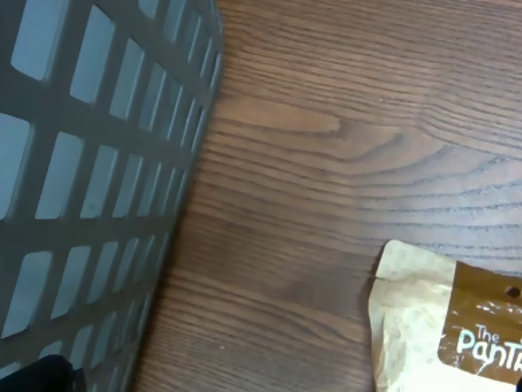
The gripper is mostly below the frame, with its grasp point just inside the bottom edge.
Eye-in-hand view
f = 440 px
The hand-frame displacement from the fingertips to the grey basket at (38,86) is 2.5 inches left, 2.2 inches up and 1.9 inches forward.
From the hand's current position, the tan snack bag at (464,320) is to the right.
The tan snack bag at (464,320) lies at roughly 9.5 inches from the camera.
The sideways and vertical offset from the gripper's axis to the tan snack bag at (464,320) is 3.9 inches right and 3.1 inches down.
